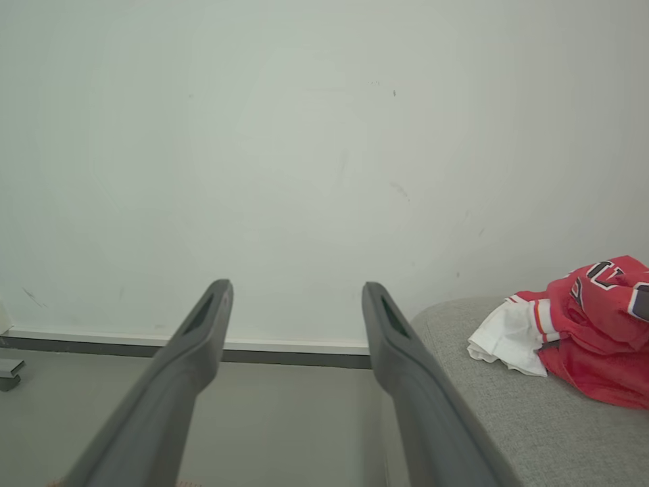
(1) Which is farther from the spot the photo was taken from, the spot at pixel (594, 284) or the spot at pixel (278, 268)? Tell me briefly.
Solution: It's the spot at pixel (278, 268).
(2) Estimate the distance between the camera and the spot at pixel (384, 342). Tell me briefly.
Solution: The spot at pixel (384, 342) sits about 83 mm away.
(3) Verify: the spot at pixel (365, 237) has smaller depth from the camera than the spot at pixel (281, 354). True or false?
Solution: True.
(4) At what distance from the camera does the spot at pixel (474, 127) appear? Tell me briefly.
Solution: Its depth is about 576 mm.
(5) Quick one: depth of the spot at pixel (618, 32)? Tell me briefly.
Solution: 513 mm.
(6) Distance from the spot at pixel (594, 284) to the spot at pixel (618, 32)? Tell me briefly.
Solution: roughly 484 mm
